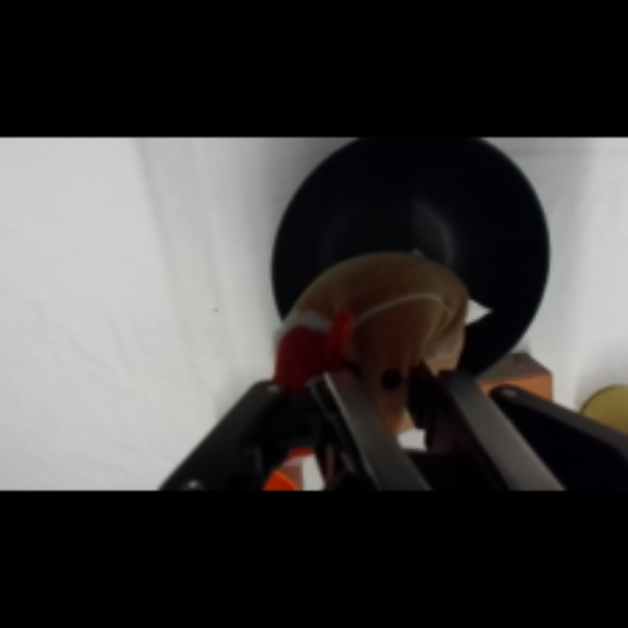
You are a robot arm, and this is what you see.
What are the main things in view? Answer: A black bowl, a brown plush-like object with red on it, gripper jaws, a white surface
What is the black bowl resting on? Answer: The black bowl is resting on a white surface.
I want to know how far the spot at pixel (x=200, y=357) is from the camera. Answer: approx. 307 millimeters
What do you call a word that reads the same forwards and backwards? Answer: A word that reads the same in both directions is called a palindrome.
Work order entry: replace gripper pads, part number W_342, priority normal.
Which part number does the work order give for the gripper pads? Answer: The part number for the gripper pads is W_342.
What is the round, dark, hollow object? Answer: It is a black bowl.
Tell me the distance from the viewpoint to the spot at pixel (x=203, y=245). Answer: approx. 278 millimeters
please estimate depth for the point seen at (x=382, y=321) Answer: approx. 133 millimeters
